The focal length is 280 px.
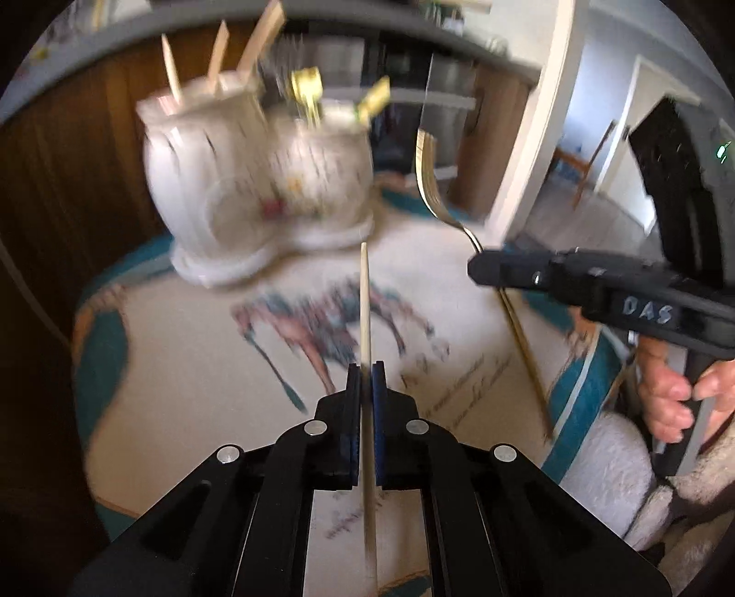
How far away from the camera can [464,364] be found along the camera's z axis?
0.185 m

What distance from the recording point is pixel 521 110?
791 mm

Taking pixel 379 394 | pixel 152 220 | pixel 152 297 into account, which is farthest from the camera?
pixel 152 220

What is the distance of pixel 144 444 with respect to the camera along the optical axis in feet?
0.388

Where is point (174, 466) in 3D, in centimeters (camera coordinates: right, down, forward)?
(-11.3, 9.6, 11.6)

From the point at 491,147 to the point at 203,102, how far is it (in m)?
1.002

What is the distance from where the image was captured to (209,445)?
0.428ft

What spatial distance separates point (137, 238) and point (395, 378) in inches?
16.93

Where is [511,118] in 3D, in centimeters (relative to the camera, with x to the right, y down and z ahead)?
(53.0, -68.5, 78.2)

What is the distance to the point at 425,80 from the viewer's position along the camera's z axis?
1.554ft

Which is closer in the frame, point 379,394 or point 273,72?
point 379,394

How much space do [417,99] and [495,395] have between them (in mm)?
559

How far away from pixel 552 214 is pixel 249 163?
82.17 inches

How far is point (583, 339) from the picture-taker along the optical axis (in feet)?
0.678

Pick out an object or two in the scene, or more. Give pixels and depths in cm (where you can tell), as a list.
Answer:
- white two-part ceramic holder (257,202): 16.4 cm
- wooden chopstick (364,303)

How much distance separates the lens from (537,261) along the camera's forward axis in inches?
4.72

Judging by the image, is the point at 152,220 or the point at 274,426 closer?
the point at 274,426

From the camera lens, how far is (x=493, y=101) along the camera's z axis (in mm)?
660
